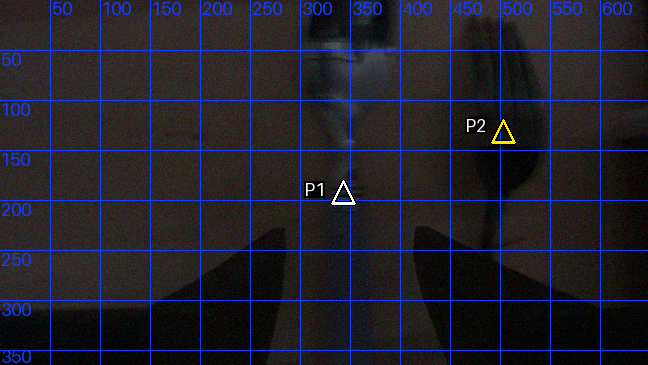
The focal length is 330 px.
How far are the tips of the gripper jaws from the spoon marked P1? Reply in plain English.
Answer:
The spoon marked P1 lies roughly 1.6cm from the fingertips.
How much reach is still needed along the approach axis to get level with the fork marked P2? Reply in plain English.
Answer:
The approach depth from the fingertips to the fork marked P2 is about 0.9cm.
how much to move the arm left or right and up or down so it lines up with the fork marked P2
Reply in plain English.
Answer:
Centering the claw on the fork marked P2 means moving it 4.8cm to the right and 3.4cm up.
